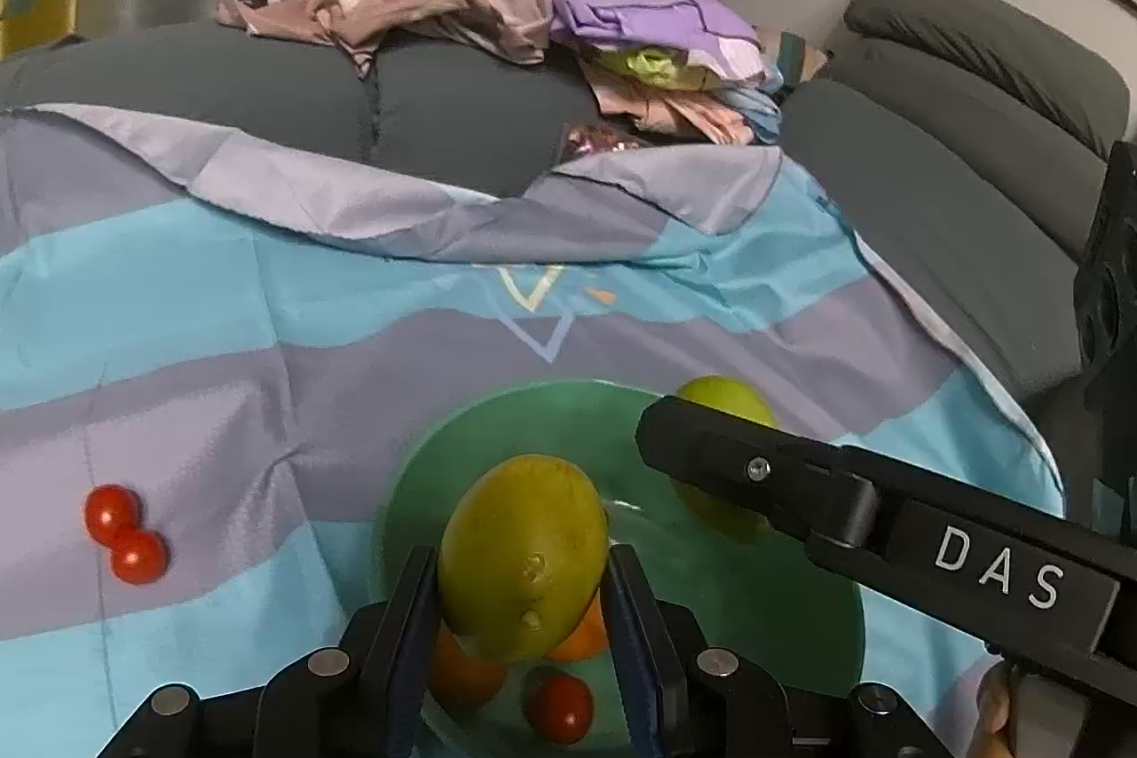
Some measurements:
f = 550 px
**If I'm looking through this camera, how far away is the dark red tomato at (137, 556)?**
202 mm

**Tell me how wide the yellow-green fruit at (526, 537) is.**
33 mm

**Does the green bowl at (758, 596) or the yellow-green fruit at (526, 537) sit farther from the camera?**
The green bowl

